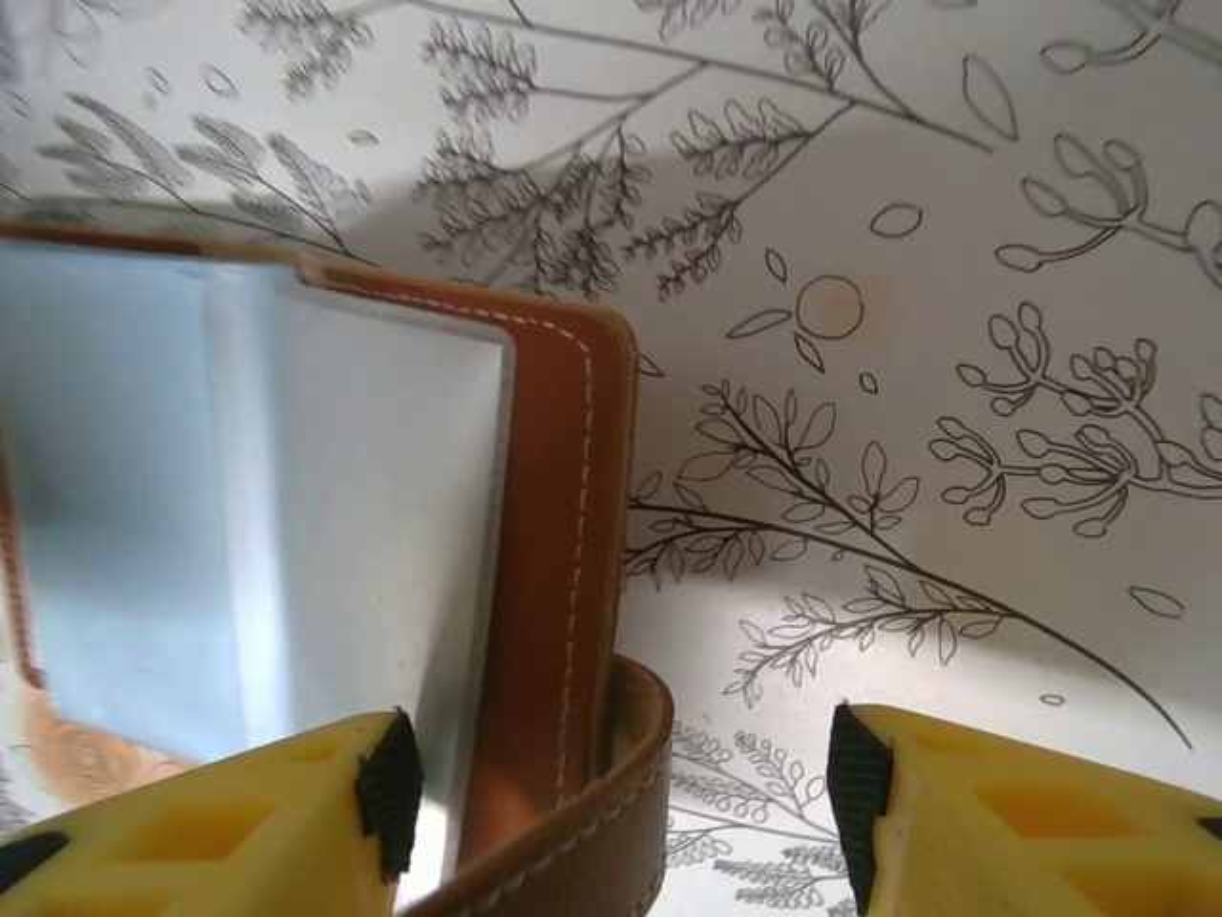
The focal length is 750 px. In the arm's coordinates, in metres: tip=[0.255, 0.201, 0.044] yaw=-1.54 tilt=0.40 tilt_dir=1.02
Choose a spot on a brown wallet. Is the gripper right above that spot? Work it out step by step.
Brown wallet: pixel (569, 772)
Spot straight below the gripper: (637, 722)
Gap right in the picture ≈ -0.008 m
Gap up in the picture ≈ -0.008 m
Picture right, in the arm's axes = (cos(yaw), sin(yaw)) = (cos(-1.54), sin(-1.54)) = (0.031, -1.000)
Picture up, in the arm's axes = (-sin(yaw), cos(yaw)) = (1.000, 0.031)
Move = gap right × picture right + gap up × picture up = -0.008 × (0.031, -1.000) + (-0.008) × (1.000, 0.031) = (-0.008, 0.008) m
Goal = tip + move = (0.255, 0.201) + (-0.008, 0.008) = (0.247, 0.209) m
Distance to move = √((-0.008)² + 0.008²) = 0.011 m
Lined up (within 0.02 m)? 0.011 < 0.02, so yes
